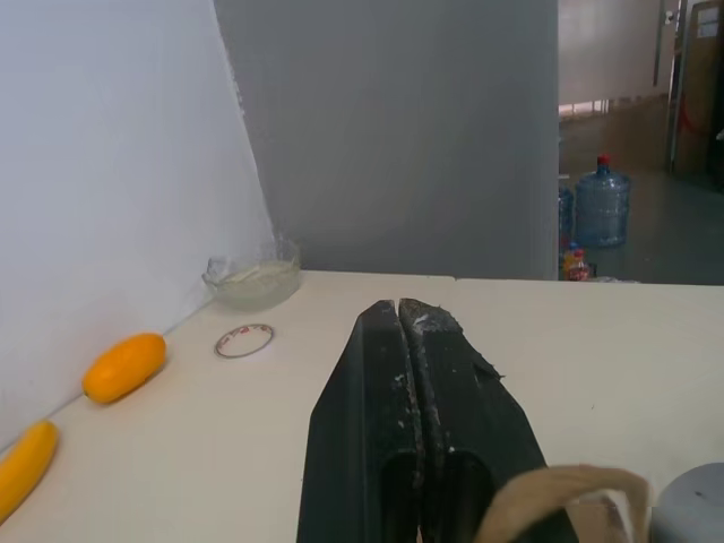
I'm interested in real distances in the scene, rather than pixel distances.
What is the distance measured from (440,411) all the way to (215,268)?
0.82 metres

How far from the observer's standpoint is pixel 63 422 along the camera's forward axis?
21.91 inches

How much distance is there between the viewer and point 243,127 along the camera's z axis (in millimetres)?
879

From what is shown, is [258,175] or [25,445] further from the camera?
[258,175]

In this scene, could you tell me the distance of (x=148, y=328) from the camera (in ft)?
2.32

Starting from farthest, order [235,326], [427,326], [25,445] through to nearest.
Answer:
[235,326], [25,445], [427,326]

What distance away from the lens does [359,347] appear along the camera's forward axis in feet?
0.25

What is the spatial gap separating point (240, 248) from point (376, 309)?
842 millimetres

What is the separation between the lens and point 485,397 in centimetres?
6.7

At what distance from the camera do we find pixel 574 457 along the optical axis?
1.218 ft

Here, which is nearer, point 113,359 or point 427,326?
point 427,326

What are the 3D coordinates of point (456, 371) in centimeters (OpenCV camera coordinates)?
(1.4, 1.6, 7.0)

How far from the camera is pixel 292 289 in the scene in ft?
2.56

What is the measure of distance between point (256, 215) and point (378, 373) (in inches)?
35.42

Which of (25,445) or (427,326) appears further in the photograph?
(25,445)

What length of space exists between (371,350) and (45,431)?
586mm

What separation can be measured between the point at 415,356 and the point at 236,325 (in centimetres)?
67.5

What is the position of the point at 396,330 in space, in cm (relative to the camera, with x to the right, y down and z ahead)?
(0.6, 1.1, 8.0)

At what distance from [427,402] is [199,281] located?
2.606 feet

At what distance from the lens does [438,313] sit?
0.09m

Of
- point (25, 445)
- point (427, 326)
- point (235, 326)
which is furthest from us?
point (235, 326)

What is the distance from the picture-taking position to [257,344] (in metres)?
0.64

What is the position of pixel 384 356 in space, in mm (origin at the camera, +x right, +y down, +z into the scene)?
(3, 14, 73)
